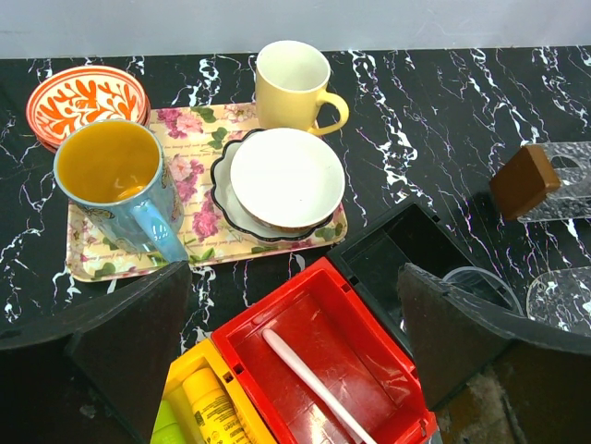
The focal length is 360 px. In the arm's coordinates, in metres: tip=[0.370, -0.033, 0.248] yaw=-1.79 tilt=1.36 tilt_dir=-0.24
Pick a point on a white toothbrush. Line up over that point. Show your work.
White toothbrush: at (273, 339)
Where the gripper would land: (265, 355)
Gap right in the picture ~ 0.007 m
Gap up in the picture ~ 0.013 m
Picture right, in the arm's axes = (cos(yaw), sin(yaw)) = (cos(-1.79), sin(-1.79)) = (-0.217, -0.976)
Picture up, in the arm's axes = (-sin(yaw), cos(yaw)) = (0.976, -0.217)
Move = gap right * picture right + gap up * picture up = 0.007 * (-0.217, -0.976) + 0.013 * (0.976, -0.217) = (0.011, -0.010) m
Target = tip + move = (0.370, -0.033) + (0.011, -0.010) = (0.381, -0.043) m
Distance to move = sqrt(0.011**2 + (-0.010)**2) = 0.015 m
Lined up before moving (within 0.02 m)? 0.015 < 0.02, so yes
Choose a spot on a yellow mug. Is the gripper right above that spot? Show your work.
Yellow mug: at (292, 68)
Where the gripper would land: (265, 355)
Gap right in the picture ~ 0.011 m
Gap up in the picture ~ 0.301 m
Picture right, in the arm's axes = (cos(yaw), sin(yaw)) = (cos(-1.79), sin(-1.79)) = (-0.217, -0.976)
Picture up, in the arm's axes = (-sin(yaw), cos(yaw)) = (0.976, -0.217)
Move = gap right * picture right + gap up * picture up = 0.011 * (-0.217, -0.976) + 0.301 * (0.976, -0.217) = (0.291, -0.076) m
Target = tip + move = (0.370, -0.033) + (0.291, -0.076) = (0.661, -0.109) m
Distance to move = sqrt(0.291**2 + (-0.076)**2) = 0.301 m
Lined up (within 0.02 m)? 0.301 >= 0.02, so no
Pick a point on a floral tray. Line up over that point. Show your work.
Floral tray: at (194, 134)
Where the gripper would land: (265, 355)
Gap right in the picture ~ -0.103 m
Gap up in the picture ~ 0.262 m
Picture right, in the arm's axes = (cos(yaw), sin(yaw)) = (cos(-1.79), sin(-1.79)) = (-0.217, -0.976)
Picture up, in the arm's axes = (-sin(yaw), cos(yaw)) = (0.976, -0.217)
Move = gap right * picture right + gap up * picture up = -0.103 * (-0.217, -0.976) + 0.262 * (0.976, -0.217) = (0.278, 0.044) m
Target = tip + move = (0.370, -0.033) + (0.278, 0.044) = (0.648, 0.011) m
Distance to move = sqrt(0.278**2 + 0.044**2) = 0.281 m
Lined up before moving (within 0.02 m)? 0.281 >= 0.02, so no
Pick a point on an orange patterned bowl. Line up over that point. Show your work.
Orange patterned bowl: at (80, 96)
Where the gripper would land: (265, 355)
Gap right in the picture ~ -0.226 m
Gap up in the picture ~ 0.264 m
Picture right, in the arm's axes = (cos(yaw), sin(yaw)) = (cos(-1.79), sin(-1.79)) = (-0.217, -0.976)
Picture up, in the arm's axes = (-sin(yaw), cos(yaw)) = (0.976, -0.217)
Move = gap right * picture right + gap up * picture up = -0.226 * (-0.217, -0.976) + 0.264 * (0.976, -0.217) = (0.307, 0.163) m
Target = tip + move = (0.370, -0.033) + (0.307, 0.163) = (0.677, 0.130) m
Distance to move = sqrt(0.307**2 + 0.163**2) = 0.348 m
Lined up before moving (within 0.02 m)? 0.348 >= 0.02, so no
